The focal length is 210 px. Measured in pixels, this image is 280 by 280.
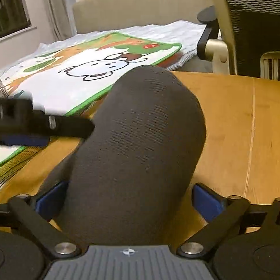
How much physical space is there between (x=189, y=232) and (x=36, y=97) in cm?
42.8

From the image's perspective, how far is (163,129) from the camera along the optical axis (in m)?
0.133

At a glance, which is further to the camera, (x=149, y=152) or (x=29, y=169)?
(x=29, y=169)

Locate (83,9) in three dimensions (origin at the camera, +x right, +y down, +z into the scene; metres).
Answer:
(-0.482, -1.144, 1.588)

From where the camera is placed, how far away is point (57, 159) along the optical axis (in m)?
0.262

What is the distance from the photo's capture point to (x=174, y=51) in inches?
21.36

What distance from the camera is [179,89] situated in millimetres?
147

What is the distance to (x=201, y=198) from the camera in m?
0.113

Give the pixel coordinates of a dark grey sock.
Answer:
(138, 140)

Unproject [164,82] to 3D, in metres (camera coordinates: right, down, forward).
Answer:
(0.018, -0.041, 0.147)

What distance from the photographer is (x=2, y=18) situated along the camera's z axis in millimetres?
1817

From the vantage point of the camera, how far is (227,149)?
0.225m

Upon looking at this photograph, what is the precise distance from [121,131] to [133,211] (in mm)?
48

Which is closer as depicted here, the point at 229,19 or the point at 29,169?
the point at 29,169

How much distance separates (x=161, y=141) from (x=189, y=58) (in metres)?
0.517

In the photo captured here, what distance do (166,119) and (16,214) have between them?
101 millimetres

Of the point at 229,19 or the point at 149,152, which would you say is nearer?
the point at 149,152

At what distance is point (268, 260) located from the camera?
4.6cm
